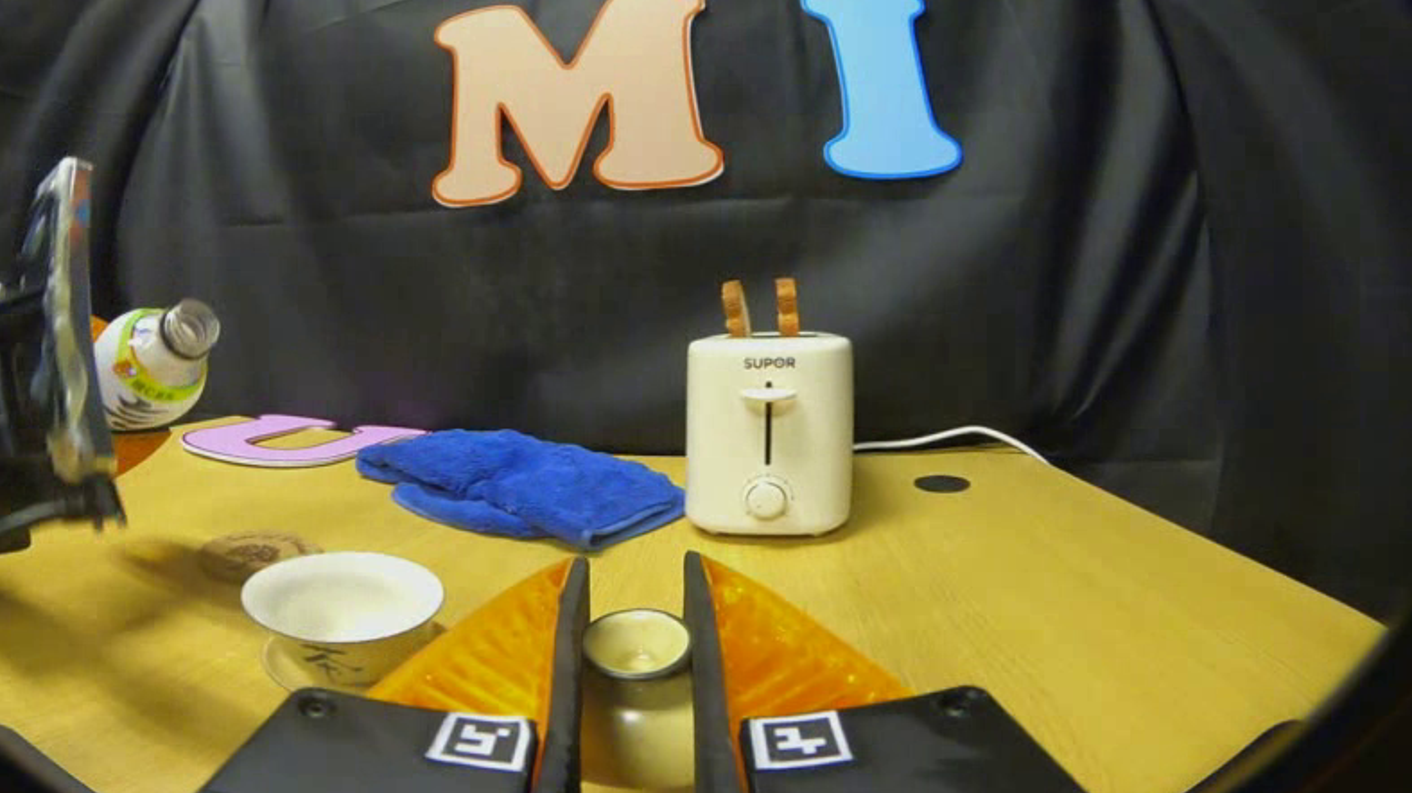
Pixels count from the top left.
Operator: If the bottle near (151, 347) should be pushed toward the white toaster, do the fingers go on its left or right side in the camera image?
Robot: Left.
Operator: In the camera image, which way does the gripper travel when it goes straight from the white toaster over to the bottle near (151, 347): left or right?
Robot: Left.
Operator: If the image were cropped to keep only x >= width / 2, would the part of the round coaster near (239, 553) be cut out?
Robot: Yes.
